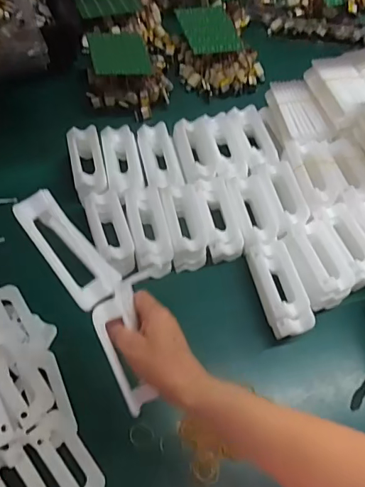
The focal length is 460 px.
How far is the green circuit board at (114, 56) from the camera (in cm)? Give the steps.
Edges: (89, 54), (148, 54)
Real span ~ 10.9 cm
Span in pixels = 148 - 89 = 59 px
Distance = focal length * real span / span in pixels = 460 * 10.9 / 59 = 85.0 cm
